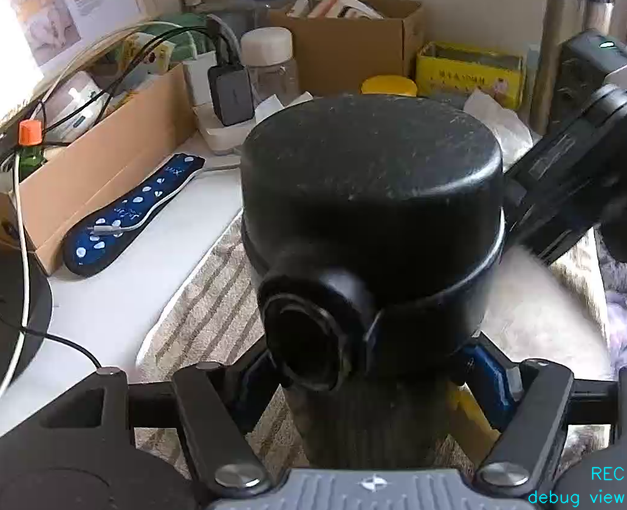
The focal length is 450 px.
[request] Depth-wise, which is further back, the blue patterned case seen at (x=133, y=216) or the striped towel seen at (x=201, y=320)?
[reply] the blue patterned case
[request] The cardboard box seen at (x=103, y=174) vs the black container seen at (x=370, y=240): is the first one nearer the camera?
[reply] no
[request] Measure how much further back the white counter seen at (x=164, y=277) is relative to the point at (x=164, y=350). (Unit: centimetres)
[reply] 6.4 centimeters
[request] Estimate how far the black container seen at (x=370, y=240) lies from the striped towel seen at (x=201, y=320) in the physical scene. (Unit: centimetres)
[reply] 27.9 centimeters
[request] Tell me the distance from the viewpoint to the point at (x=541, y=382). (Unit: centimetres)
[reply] 8.4 centimeters
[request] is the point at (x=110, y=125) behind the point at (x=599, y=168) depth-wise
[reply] yes
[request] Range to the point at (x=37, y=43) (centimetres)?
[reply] 41.9 centimeters
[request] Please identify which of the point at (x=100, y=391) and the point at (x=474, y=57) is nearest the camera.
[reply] the point at (x=100, y=391)
